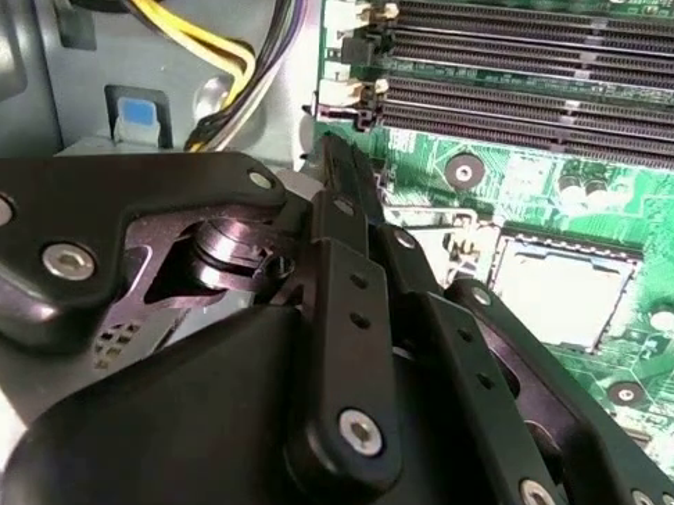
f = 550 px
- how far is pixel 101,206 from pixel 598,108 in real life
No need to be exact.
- About 131 millimeters
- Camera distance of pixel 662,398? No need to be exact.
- About 206 millimeters
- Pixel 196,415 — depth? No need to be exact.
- About 66 millimeters
